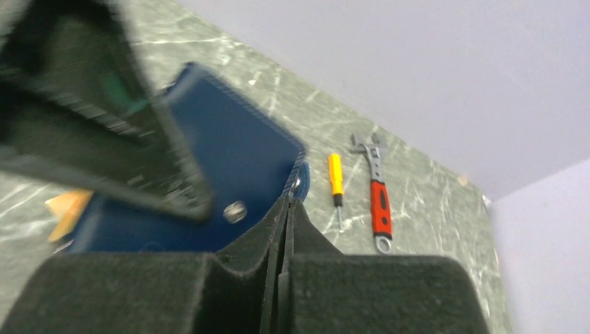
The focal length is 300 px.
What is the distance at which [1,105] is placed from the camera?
9.0 cm

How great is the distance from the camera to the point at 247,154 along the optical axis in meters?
0.145

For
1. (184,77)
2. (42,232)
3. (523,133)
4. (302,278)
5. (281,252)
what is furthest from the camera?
(523,133)

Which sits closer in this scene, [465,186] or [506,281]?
[506,281]

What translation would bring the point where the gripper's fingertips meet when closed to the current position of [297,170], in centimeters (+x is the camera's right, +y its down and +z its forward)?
(0.4, -1.6, 1.1)

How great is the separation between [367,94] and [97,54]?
561mm

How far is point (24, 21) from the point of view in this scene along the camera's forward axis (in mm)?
89

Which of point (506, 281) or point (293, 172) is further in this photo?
point (506, 281)

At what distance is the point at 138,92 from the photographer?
0.374 feet

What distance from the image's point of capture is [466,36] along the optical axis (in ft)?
1.600

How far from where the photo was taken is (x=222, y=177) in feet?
0.445

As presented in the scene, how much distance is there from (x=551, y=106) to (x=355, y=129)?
1.157 feet

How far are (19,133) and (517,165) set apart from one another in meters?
0.803

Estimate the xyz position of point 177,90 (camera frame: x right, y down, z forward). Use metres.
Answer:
(-0.053, -0.032, 0.129)

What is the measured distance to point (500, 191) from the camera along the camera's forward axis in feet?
2.397

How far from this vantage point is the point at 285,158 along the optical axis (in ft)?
0.516

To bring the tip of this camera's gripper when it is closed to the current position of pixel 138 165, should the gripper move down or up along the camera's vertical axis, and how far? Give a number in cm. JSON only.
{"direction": "up", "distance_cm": 1.9}

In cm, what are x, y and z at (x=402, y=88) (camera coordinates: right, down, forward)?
(19.9, -15.1, 58.7)

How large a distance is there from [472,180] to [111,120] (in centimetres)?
78.7

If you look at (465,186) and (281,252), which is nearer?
(281,252)

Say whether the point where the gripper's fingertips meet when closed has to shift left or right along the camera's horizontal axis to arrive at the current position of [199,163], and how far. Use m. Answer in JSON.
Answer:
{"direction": "left", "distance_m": 0.038}

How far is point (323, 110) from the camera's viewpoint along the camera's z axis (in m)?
0.597

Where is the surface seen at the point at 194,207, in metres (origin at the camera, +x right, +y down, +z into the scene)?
(-0.043, 0.017, 0.122)

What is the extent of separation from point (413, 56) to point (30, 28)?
0.547 meters

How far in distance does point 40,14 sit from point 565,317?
755 millimetres

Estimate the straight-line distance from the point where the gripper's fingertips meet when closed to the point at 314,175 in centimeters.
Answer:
34.9

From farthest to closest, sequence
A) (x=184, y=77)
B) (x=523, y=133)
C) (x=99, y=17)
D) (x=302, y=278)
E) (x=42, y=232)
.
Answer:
(x=523, y=133) → (x=42, y=232) → (x=184, y=77) → (x=99, y=17) → (x=302, y=278)
